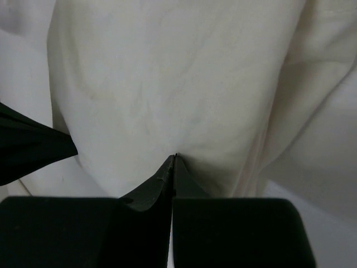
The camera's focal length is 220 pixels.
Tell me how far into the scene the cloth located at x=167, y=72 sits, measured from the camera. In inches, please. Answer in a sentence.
From where the picture was taken, the cloth located at x=167, y=72 is about 5.1 inches away.
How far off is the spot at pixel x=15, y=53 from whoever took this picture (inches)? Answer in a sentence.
Seen from the camera, the spot at pixel x=15, y=53 lies at a depth of 14.8 inches.
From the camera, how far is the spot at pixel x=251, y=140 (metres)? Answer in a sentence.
Relative to the camera, the spot at pixel x=251, y=140 sits at a depth of 0.113 metres.
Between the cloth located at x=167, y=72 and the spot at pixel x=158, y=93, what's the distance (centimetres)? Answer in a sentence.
The 3D distance between the cloth located at x=167, y=72 and the spot at pixel x=158, y=93 comes to 1.5 centimetres.
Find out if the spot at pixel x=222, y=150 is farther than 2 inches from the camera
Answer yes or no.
Yes
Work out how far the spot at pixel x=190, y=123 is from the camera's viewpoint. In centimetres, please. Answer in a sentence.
The spot at pixel x=190, y=123 appears at a camera distance of 12.7 centimetres.
